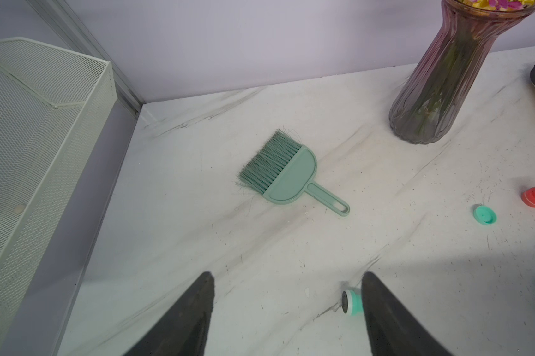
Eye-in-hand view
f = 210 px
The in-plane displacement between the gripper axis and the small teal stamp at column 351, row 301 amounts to 7.7 cm to the right and 17.4 cm down.
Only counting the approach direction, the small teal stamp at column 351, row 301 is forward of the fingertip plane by 10.1 cm.
